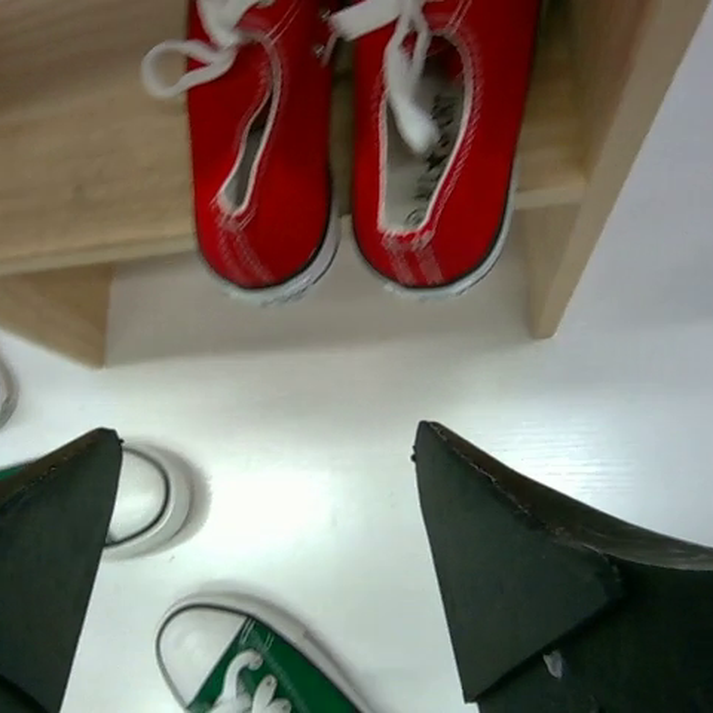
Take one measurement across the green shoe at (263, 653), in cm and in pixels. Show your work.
Physical span ≈ 12.0 cm
Endpoints: (158, 653), (327, 653)
Span in the image = 327 − 158 = 169 px
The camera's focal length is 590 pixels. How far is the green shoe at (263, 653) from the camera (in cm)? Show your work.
Distance = focal length × physical span / span in the image = 590 × 12.0 / 169 = 41.9 cm
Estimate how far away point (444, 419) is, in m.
0.443
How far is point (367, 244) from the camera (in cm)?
21.8
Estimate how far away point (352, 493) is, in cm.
44.6
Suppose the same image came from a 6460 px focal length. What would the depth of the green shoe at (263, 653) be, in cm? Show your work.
Distance = focal length × physical span / span in the image = 6460 × 12.0 / 169 = 458.7 cm
